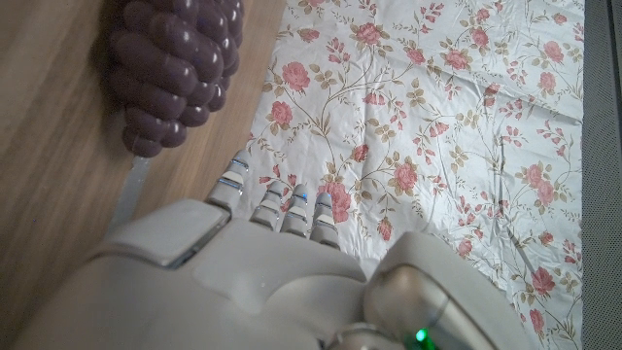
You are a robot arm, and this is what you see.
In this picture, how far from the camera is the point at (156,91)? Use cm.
The camera is 11.7 centimetres from the point at (156,91).

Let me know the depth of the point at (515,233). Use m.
Around 0.518 metres.

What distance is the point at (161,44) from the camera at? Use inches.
It's about 4.3 inches away.

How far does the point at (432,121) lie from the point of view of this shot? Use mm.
I'd estimate 535 millimetres.

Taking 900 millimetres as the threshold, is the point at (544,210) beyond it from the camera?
No.

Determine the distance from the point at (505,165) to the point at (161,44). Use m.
0.713 metres or so.

